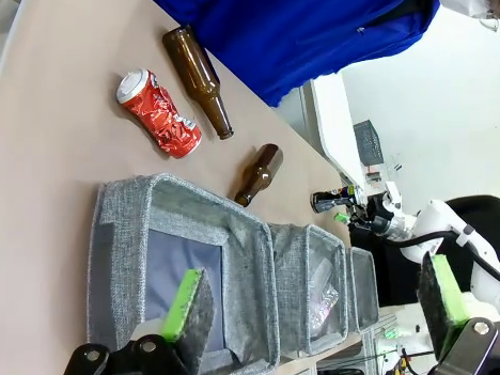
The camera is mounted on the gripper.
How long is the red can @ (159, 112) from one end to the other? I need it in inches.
5.1
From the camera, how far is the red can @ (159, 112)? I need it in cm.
46.6
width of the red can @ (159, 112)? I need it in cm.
4.8
